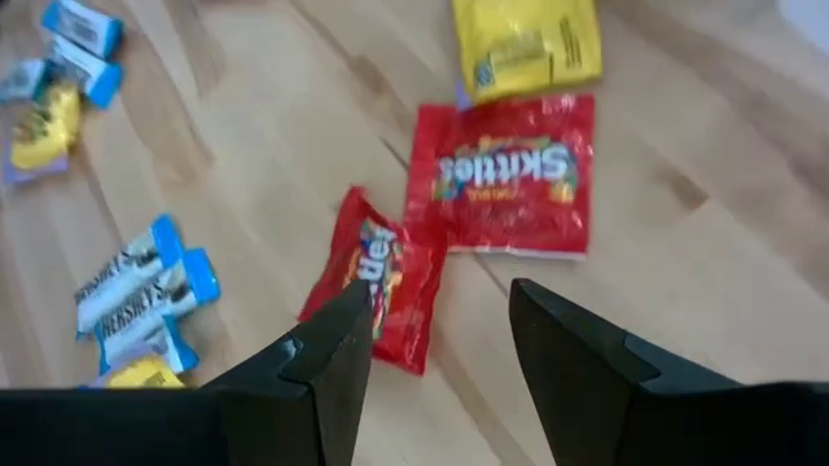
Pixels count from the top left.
Operator: Are my finger tips less than 100 millimetres off from the red candy packet at (386,258)? True or false?
Robot: True
Operator: What distance along the pointing axis separates the jaws from the yellow packet at (531,40), in mm?
Robot: 107
Operator: How far left/right must the TCP travel to sit in line with the blue-white candy packet at (183,289), in mm? Use signs: + is right.
Robot: -138
Operator: From the wrist camera, does the yellow packet at (531,40) show up left or right of the gripper?
Robot: right
